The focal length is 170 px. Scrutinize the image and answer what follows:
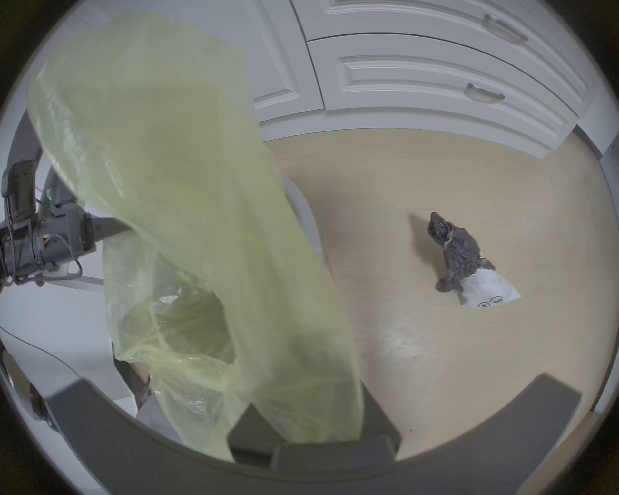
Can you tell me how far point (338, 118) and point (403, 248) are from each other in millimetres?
387

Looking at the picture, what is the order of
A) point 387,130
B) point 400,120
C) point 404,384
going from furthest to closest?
point 387,130
point 400,120
point 404,384

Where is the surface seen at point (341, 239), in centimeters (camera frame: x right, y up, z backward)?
(7.0, 1.9, -35.8)

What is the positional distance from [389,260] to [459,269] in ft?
0.445

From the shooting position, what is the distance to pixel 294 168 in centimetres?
43.9

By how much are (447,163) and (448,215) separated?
0.154 metres

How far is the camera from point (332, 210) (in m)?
0.379

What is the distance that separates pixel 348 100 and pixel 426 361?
0.612m

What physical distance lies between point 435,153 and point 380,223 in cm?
26.4

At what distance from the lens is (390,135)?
0.382 m

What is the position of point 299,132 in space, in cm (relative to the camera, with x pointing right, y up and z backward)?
(-3.0, 36.2, -45.6)

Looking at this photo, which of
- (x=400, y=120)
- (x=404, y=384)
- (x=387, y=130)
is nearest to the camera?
(x=404, y=384)

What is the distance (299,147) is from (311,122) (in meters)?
0.083

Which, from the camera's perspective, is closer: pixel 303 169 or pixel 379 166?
pixel 379 166

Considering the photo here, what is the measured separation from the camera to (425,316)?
0.904 ft

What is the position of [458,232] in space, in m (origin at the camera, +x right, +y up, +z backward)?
(0.241, 0.027, -0.212)

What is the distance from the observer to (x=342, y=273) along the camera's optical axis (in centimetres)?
34.2

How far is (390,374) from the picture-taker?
26.7 cm

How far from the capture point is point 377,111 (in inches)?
13.39

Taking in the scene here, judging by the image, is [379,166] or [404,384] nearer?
[404,384]

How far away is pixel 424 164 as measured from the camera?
0.340 metres

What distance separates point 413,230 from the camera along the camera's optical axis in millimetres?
319

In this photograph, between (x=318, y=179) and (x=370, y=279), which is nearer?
(x=370, y=279)
